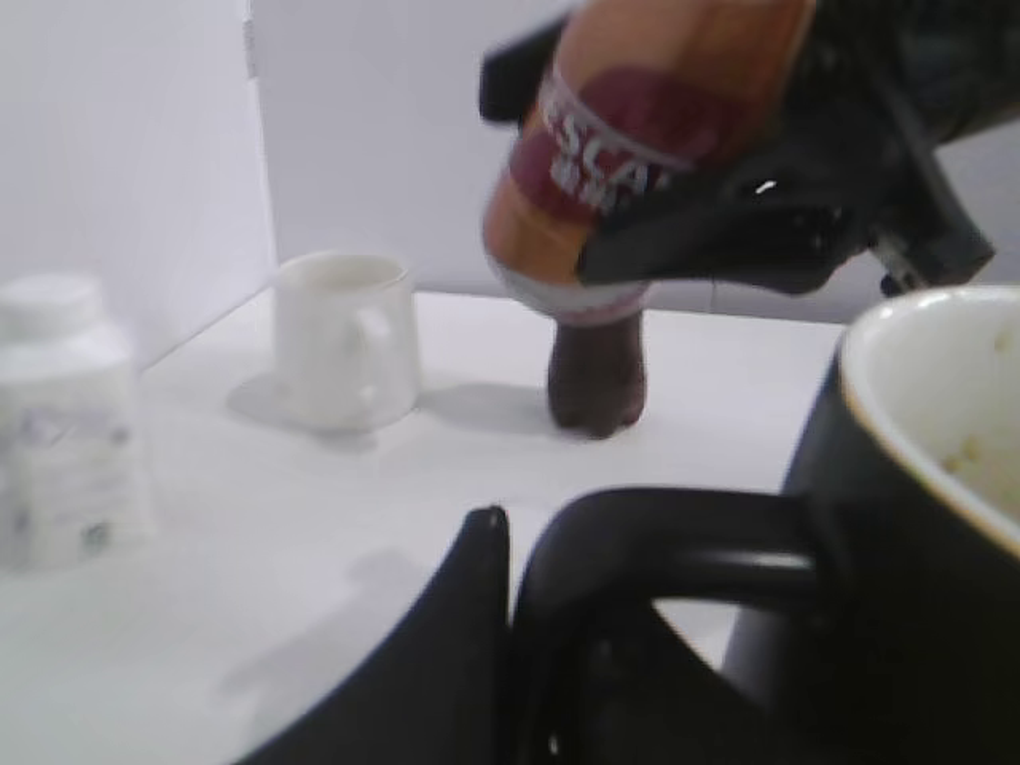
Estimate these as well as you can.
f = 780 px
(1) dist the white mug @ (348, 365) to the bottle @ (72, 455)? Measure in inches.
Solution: 5.8 in
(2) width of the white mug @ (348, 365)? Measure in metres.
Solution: 0.082 m
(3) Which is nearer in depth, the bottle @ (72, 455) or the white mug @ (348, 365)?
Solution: The bottle
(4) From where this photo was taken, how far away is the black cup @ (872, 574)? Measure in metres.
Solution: 0.068 m
